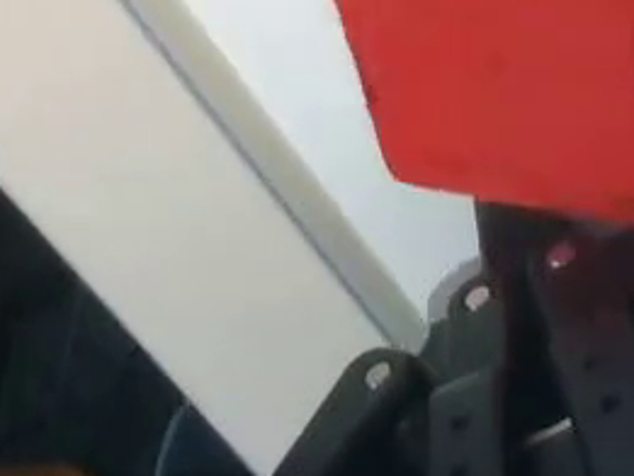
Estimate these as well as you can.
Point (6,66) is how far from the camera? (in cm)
Depth: 40.2 centimeters.

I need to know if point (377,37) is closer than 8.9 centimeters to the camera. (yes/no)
No

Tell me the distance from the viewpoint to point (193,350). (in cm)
Close to 45.8 centimeters.

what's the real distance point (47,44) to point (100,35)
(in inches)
Close to 0.9 inches.

